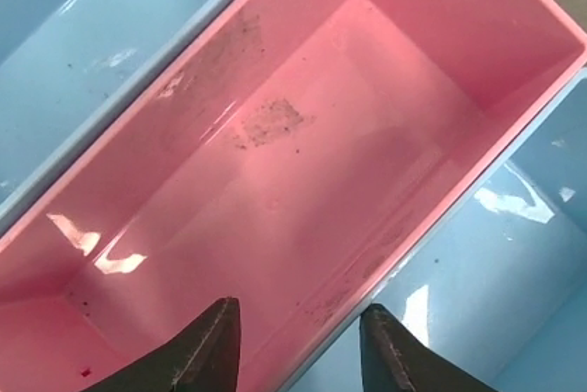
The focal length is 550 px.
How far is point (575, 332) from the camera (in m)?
0.202
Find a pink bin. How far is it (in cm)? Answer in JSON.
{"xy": [275, 170], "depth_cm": 21.0}
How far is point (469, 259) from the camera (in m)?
0.218
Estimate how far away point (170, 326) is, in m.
0.205
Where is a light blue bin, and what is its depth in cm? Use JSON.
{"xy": [14, 28], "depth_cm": 19.3}
